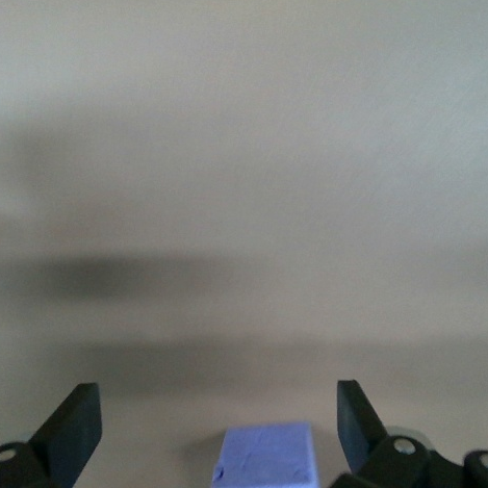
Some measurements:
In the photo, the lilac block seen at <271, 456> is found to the right of the gripper.
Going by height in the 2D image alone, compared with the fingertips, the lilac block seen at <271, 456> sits lower.
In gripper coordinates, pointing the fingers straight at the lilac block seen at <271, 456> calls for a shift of 2.6 cm right and 8.2 cm down.
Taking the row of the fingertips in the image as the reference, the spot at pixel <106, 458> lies below it.
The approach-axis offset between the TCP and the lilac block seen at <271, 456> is 7.2 cm.
